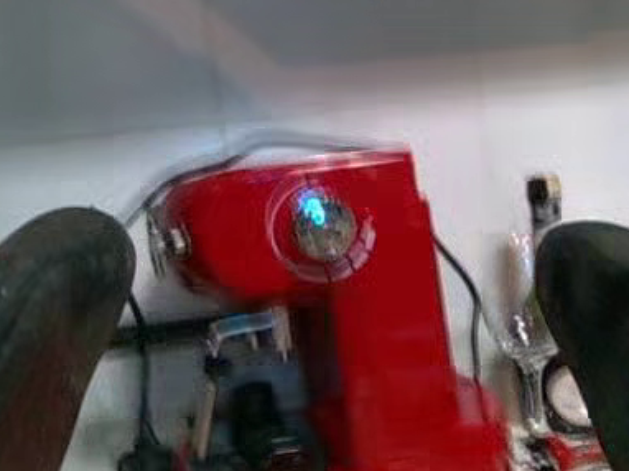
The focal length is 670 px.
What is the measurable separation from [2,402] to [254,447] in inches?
19.86

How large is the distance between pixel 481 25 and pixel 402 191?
0.374 m

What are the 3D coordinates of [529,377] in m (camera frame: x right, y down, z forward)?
(0.196, 0.130, 0.636)

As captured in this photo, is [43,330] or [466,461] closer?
[43,330]

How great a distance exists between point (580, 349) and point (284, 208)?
396 millimetres

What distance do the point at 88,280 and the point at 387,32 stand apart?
2.358 feet

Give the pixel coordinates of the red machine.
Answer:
(321, 364)

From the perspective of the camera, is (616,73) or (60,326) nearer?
(60,326)

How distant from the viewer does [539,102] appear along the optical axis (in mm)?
788

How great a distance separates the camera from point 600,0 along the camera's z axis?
80.6cm

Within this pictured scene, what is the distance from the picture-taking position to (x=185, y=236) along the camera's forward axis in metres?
0.497

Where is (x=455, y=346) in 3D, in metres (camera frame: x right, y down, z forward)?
(0.134, 0.106, 0.661)

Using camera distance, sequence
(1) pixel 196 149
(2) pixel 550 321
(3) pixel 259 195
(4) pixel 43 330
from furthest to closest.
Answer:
(1) pixel 196 149 → (3) pixel 259 195 → (2) pixel 550 321 → (4) pixel 43 330

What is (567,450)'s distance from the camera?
1.830ft

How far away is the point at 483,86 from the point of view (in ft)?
2.546

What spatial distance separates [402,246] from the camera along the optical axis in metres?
0.500

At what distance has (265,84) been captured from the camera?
70.6 centimetres

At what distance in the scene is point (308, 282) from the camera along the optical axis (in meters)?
0.485
